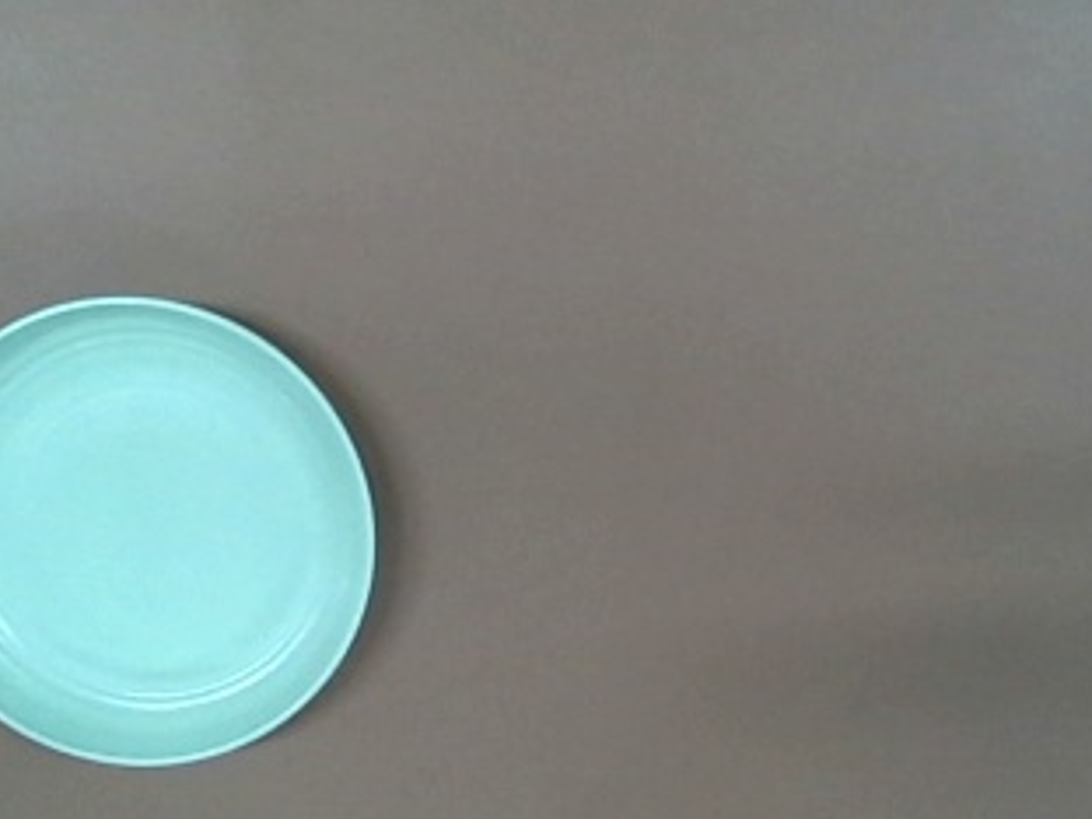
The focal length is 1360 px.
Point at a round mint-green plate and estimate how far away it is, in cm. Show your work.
Location: (131, 491)
Edge pixels: (133, 299), (133, 761)
Size in pixels = 761 - 299 = 462 px
True size: about 19.7 cm
Depth = focal length * true size / size in pixels = 1360 * 19.7 / 462 = 58.0 cm
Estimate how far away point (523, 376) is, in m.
0.573
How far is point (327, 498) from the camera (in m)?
0.571
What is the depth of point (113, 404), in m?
0.569
